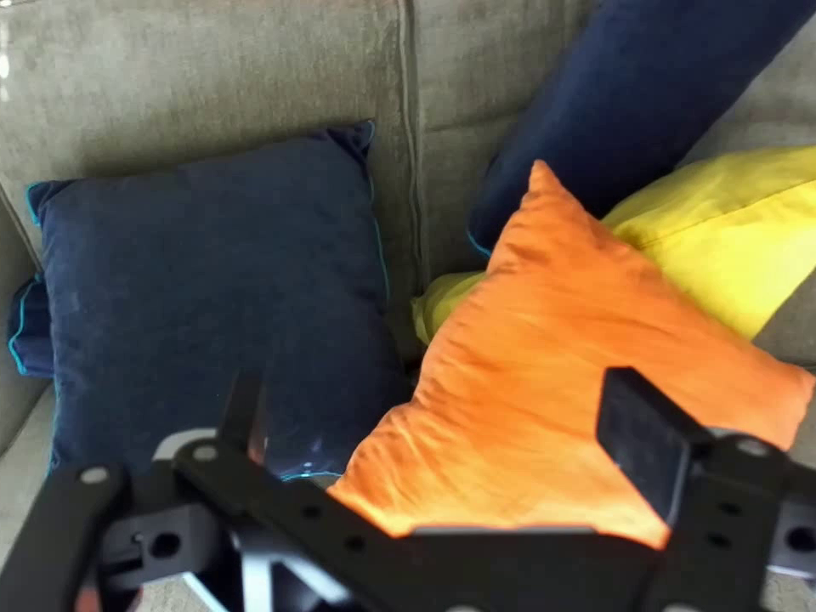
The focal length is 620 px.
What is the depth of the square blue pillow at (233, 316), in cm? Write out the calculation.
Physical size: about 37.1 cm
Opposite edges: (51, 345), (386, 293)
Size in the image = sqrt((386 - 51)^2 + (345 - 293)^2) = 339 px
Depth = focal length * physical size / size in the image = 620 * 37.1 / 339 = 67.9 cm
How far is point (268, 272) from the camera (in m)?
0.639
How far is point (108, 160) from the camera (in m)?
0.791
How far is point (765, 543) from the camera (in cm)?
8.5
